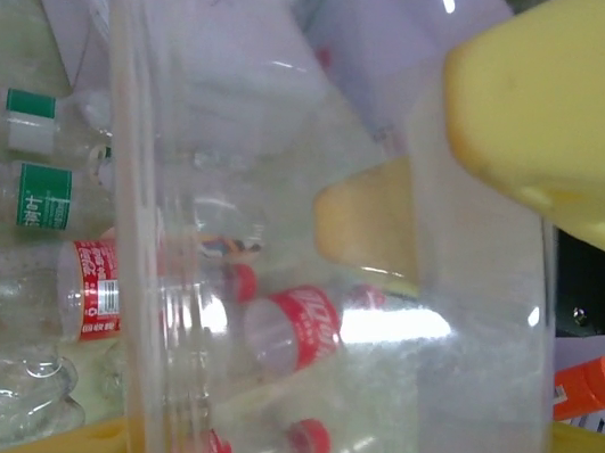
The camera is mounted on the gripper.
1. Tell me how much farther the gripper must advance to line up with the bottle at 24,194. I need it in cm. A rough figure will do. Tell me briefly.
That'd be 18 cm.
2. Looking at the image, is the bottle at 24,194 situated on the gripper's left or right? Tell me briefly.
Left for the bottle at 24,194.
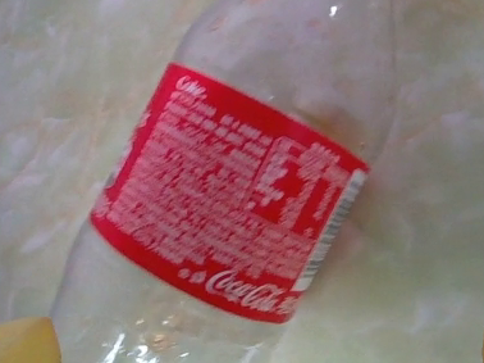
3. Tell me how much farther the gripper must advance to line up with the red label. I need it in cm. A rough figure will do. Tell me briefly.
That'd be 3 cm.
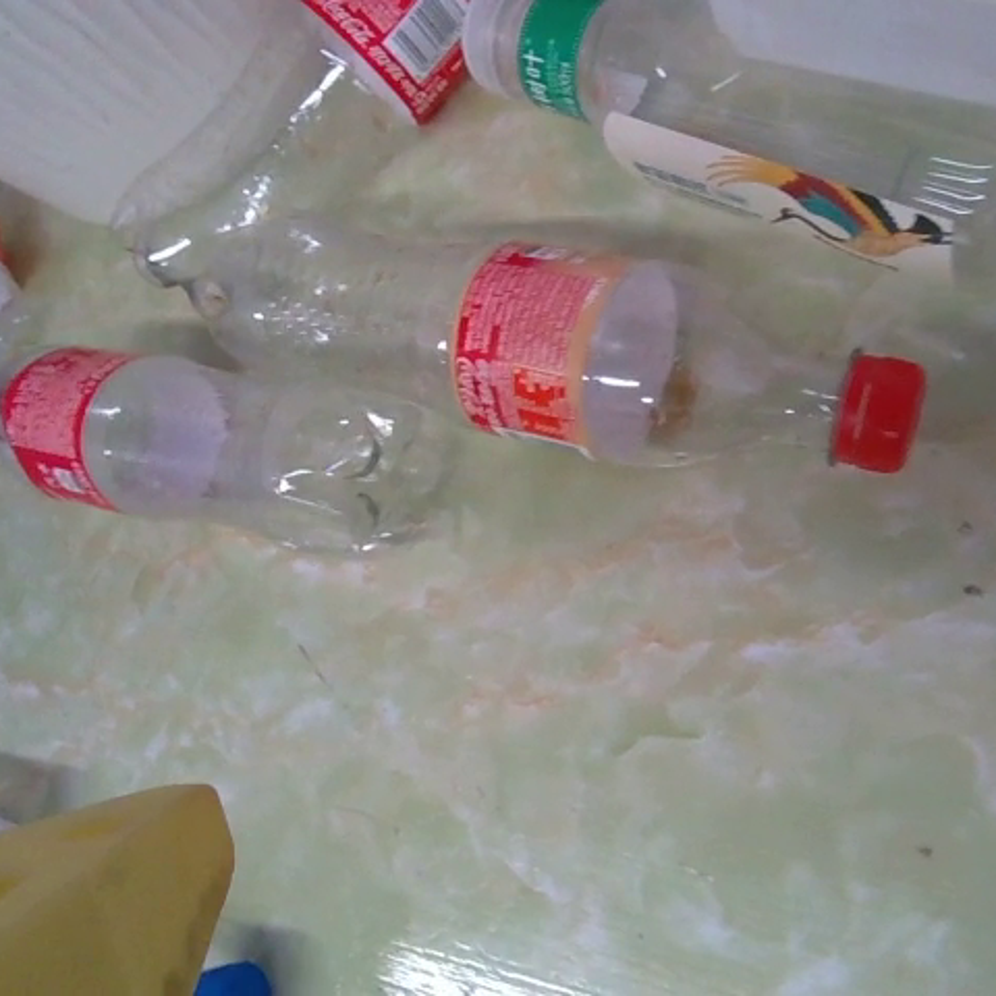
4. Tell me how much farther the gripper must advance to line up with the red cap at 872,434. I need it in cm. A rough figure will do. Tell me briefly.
That'd be 12 cm.
